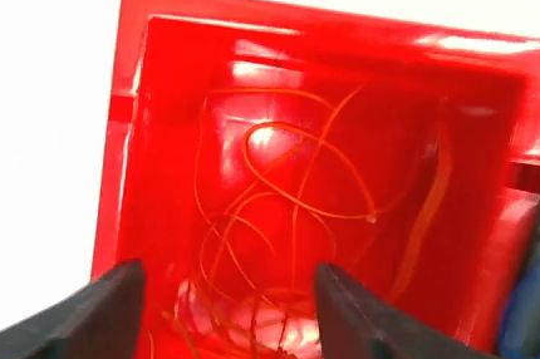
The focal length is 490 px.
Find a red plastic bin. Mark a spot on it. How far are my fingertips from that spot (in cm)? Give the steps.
Where the fingertips would meet: pixel (227, 270), depth ≈ 14.9 cm
Red plastic bin: pixel (284, 137), depth ≈ 21.4 cm
Ahead = object depth - fingertip depth = 21.4 - 14.9 = 6.5 cm
Right of the fingertips ≈ 2.2 cm
Down from the fingertips ≈ -5.1 cm
Total distance = sqrt(ahead^2 + right^2 + down^2) = sqrt(6.5^2 + 2.2^2 + (-5.1)^2) = 8.5 cm
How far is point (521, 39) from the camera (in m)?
0.128
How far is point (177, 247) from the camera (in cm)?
22.3
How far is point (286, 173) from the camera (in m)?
0.216
